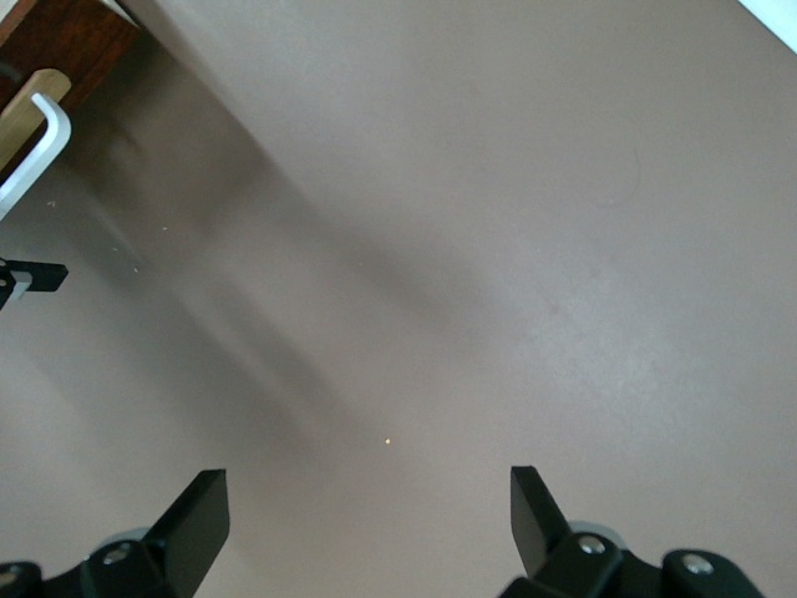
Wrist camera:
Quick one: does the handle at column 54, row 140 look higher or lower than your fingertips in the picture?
higher
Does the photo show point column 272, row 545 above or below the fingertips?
below
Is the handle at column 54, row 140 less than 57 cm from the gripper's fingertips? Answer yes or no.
yes
